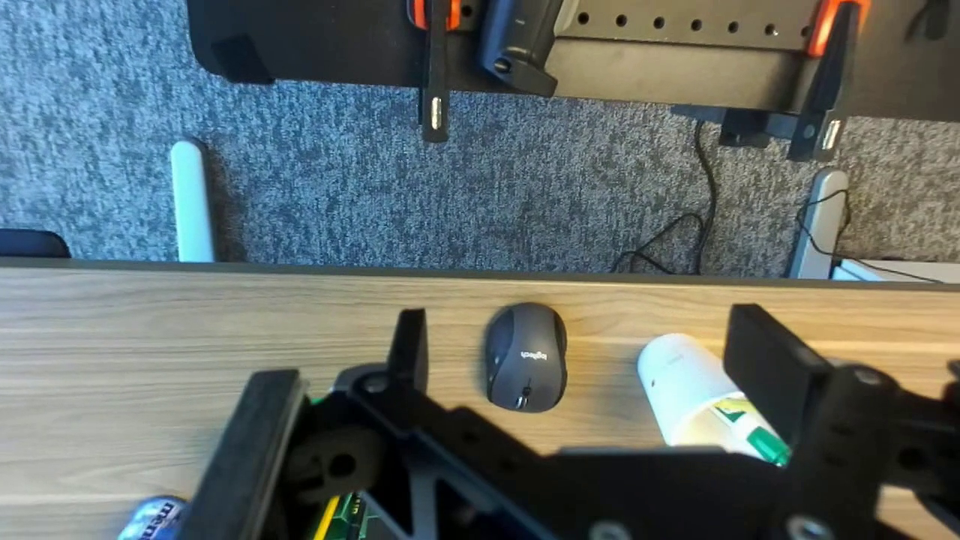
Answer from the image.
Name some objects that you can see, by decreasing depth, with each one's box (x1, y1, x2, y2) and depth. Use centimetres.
black computer mouse: [484, 303, 567, 412], 42.9 cm
white cup: [638, 334, 760, 458], 42.0 cm
orange and black clamp: [407, 0, 460, 142], 34.2 cm

